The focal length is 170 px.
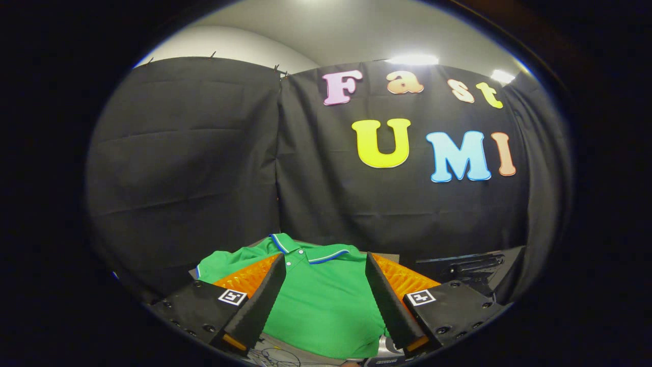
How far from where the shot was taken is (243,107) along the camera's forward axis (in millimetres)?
722

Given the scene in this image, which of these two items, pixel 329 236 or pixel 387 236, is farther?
pixel 329 236

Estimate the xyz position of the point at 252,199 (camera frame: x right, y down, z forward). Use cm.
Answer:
(-42.2, 5.5, 82.5)

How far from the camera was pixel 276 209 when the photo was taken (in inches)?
38.25

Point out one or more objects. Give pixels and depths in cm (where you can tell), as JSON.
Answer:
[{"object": "short button placket", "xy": [289, 262], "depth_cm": 27.9}, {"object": "green polo shirt", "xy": [318, 300], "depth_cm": 18.4}, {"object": "recessed handle", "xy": [473, 265]}]

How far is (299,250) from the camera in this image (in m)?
0.314

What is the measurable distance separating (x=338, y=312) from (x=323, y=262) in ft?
0.425

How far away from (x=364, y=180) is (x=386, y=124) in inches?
15.31

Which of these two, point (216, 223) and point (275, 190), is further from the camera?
point (275, 190)

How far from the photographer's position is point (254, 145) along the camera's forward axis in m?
0.828

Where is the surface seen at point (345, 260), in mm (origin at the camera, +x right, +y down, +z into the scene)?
(26, 149, 283)

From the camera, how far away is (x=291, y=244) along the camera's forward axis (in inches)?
12.73

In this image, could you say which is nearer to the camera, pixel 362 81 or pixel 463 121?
pixel 463 121

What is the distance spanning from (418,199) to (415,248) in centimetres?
32.0

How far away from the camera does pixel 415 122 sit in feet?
2.510

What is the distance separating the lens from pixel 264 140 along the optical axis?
34.61 inches

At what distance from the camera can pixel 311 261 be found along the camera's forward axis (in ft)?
0.932

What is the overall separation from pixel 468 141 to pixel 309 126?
93.3 cm
